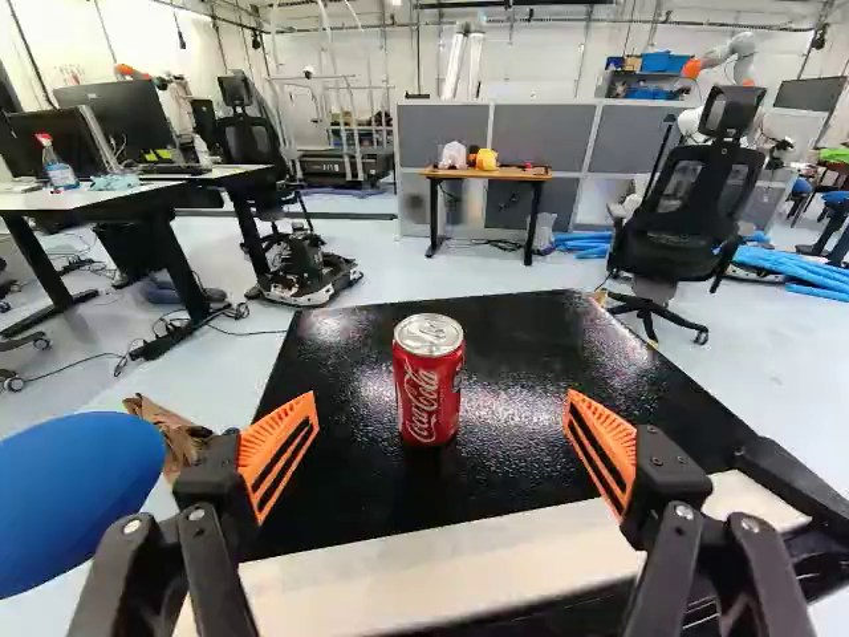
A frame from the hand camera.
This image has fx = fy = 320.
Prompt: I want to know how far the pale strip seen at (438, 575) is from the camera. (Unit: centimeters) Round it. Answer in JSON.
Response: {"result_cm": 20}

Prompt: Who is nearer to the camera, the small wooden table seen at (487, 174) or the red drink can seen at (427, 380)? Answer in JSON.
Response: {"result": "red drink can"}

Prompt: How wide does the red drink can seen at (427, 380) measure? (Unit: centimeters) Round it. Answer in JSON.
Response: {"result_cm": 5}

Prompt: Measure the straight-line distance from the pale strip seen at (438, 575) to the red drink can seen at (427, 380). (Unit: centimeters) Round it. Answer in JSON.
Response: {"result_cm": 12}

